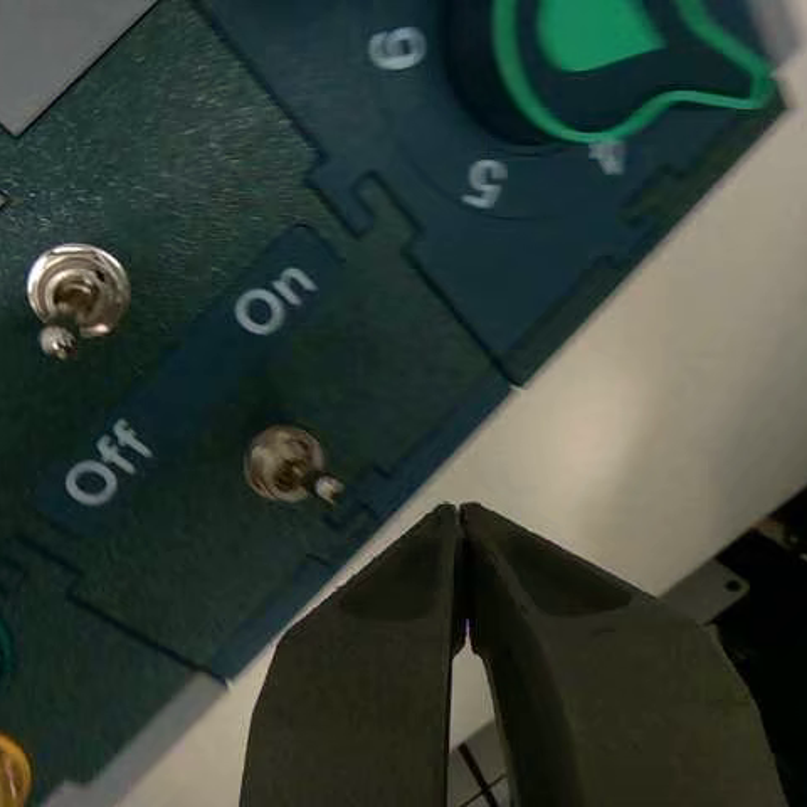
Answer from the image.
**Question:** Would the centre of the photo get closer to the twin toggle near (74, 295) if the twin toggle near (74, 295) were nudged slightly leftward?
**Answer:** no

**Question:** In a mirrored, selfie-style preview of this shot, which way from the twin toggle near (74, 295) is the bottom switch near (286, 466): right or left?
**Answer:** left

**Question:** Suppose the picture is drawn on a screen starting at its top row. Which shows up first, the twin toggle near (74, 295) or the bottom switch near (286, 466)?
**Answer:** the twin toggle

